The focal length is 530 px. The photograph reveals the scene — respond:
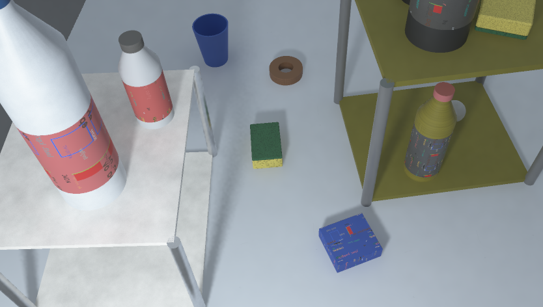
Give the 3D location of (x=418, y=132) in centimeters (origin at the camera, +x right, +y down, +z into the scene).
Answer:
(24.0, -3.5, 86.3)

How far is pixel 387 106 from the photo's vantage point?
729 mm

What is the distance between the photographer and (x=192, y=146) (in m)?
1.037

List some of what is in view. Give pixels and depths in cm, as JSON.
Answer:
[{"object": "bottle", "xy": [144, 82], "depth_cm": 70.0}, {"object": "box", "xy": [349, 242], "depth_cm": 86.4}, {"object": "sponge", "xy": [265, 145], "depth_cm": 98.9}]

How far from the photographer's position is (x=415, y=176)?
37.17 inches

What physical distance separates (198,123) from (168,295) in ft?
1.205

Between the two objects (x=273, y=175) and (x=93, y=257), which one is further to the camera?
(x=273, y=175)

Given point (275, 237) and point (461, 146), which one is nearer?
point (275, 237)

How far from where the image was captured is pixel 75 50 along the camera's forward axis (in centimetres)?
122.9

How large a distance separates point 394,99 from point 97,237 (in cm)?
65.8

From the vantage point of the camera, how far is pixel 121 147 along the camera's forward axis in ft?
2.481

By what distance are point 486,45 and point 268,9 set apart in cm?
65.9

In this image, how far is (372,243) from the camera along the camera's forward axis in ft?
2.826

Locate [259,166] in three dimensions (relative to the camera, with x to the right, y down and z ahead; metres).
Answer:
(-0.023, 0.024, 0.989)

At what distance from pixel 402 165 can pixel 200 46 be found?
1.614 ft

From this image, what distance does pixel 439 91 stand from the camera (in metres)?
0.804

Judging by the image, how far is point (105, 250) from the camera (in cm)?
89.9

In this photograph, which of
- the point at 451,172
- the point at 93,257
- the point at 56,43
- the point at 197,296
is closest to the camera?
the point at 56,43
